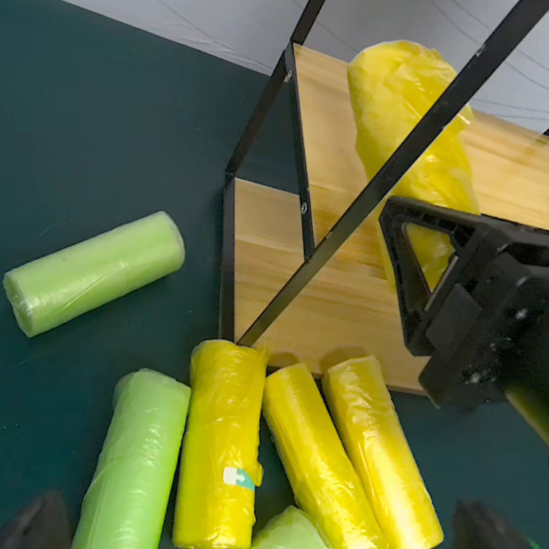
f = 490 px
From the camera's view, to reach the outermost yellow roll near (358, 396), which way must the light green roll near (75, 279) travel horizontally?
right
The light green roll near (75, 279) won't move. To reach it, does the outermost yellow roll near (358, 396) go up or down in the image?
up
